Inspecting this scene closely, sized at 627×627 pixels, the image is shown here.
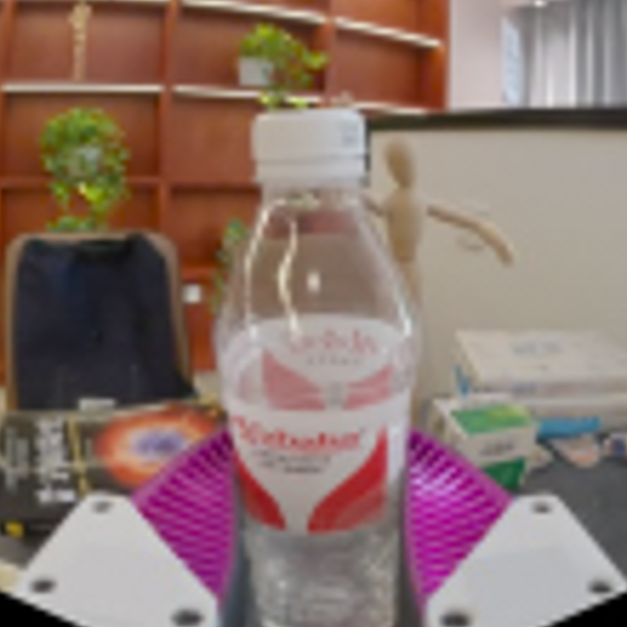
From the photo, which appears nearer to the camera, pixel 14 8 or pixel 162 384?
pixel 162 384

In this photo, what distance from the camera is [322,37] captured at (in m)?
2.237

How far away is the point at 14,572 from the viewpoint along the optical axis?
18.2cm

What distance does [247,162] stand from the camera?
2.415 meters

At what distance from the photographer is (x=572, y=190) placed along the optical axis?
810 millimetres

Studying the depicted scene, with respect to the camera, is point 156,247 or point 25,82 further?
point 25,82

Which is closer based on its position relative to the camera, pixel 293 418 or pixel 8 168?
pixel 293 418

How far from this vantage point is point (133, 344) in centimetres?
88.9

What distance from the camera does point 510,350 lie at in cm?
57.8

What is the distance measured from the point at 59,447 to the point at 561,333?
2.030 ft

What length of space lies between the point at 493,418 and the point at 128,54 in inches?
89.38

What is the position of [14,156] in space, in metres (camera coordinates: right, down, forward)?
(-1.383, -0.660, 1.907)

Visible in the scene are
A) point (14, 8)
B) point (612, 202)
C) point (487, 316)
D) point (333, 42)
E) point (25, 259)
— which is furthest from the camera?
point (333, 42)

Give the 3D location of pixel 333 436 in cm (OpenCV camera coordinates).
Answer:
(0.4, 2.7, 10.8)

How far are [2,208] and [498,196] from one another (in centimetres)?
207.5

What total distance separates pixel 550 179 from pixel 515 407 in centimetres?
58.3

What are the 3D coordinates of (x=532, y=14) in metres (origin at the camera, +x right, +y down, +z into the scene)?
(1.475, -1.910, 2.620)

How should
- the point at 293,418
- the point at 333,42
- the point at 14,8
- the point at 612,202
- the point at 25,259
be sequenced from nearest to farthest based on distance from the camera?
the point at 293,418 → the point at 612,202 → the point at 25,259 → the point at 14,8 → the point at 333,42

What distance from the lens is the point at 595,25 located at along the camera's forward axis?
2246 millimetres

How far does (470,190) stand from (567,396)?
0.659m

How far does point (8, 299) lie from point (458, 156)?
3.337ft

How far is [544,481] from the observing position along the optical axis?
448mm

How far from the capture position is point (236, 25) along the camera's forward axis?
2.167 m
